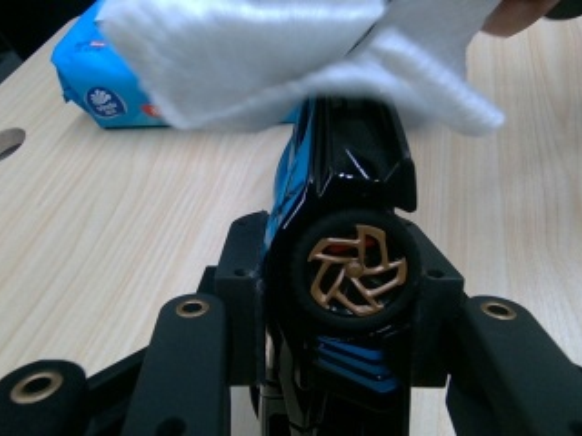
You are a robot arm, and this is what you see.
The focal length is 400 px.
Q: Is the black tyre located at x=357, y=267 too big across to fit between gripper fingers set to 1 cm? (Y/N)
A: Y
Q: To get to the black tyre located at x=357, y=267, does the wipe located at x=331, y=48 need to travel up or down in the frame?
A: Down
